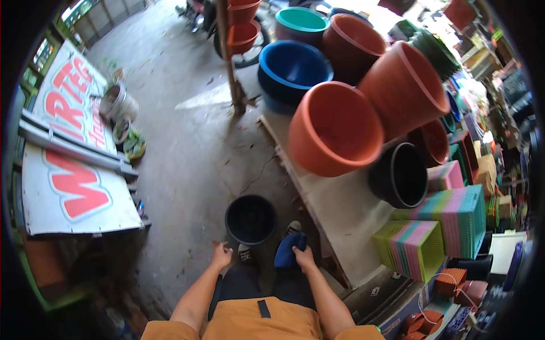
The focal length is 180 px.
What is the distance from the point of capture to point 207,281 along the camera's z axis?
419 mm

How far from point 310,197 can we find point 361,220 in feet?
1.107

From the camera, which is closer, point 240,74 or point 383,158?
point 383,158

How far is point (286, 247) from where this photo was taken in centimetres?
61.0

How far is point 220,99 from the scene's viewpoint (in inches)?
54.96

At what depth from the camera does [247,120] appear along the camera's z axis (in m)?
1.325

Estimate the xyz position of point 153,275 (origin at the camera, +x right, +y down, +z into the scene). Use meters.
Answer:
(-0.998, 0.860, 1.011)

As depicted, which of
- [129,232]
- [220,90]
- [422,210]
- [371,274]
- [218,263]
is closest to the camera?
[218,263]

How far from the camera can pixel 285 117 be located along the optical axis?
2.341 feet

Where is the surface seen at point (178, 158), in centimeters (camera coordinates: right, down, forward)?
(-75.2, -10.6, 123.9)

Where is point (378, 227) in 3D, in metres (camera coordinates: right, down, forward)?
(0.595, 0.314, 0.830)

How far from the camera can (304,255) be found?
538 millimetres

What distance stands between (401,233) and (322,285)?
513 mm

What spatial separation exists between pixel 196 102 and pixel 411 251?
5.807 feet

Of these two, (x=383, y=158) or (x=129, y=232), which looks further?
(x=129, y=232)

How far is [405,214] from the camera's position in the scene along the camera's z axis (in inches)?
28.03

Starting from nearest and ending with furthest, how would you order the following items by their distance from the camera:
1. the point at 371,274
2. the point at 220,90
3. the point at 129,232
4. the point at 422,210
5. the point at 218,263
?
the point at 218,263 < the point at 422,210 < the point at 371,274 < the point at 129,232 < the point at 220,90

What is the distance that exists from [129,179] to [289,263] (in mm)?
1336

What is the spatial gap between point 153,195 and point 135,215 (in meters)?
0.247

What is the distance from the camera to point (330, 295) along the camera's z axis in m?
0.401

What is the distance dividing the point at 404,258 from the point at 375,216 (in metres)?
0.323

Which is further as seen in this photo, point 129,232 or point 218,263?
point 129,232

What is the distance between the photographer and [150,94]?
1306 mm
